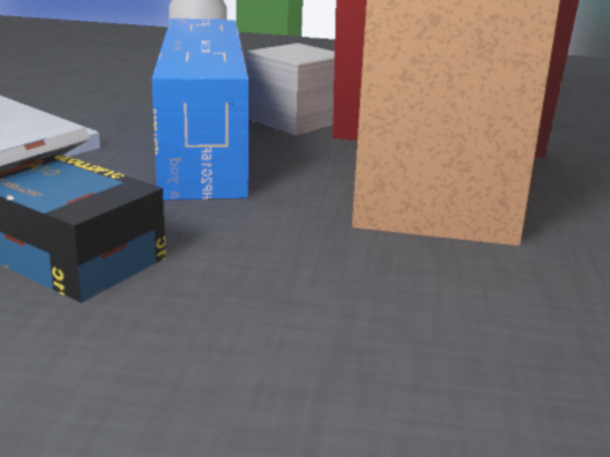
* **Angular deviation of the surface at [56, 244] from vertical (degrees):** 0°
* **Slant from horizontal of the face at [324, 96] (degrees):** 90°
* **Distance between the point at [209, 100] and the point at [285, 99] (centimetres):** 12.6 cm
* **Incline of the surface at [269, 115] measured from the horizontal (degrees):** 90°
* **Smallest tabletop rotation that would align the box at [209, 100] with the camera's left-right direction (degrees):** 83°
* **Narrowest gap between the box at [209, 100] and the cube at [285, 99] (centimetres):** 0.6 cm
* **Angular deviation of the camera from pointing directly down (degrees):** 64°
